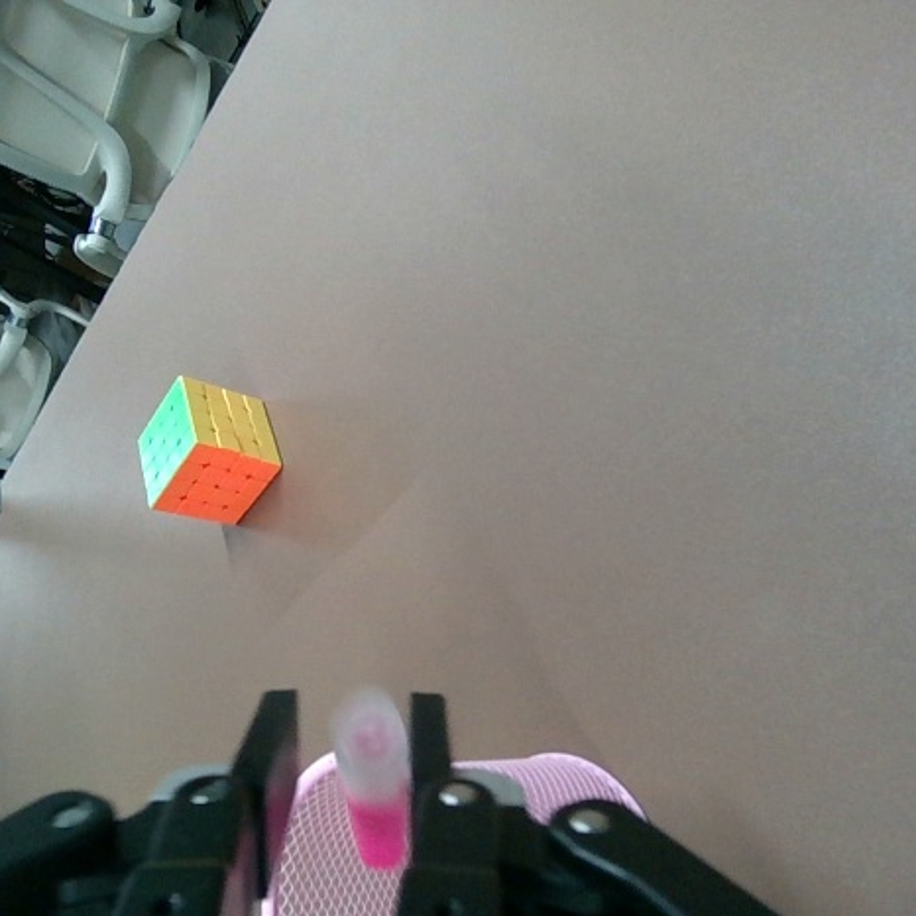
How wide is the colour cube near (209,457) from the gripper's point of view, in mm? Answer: Approximately 89 millimeters.
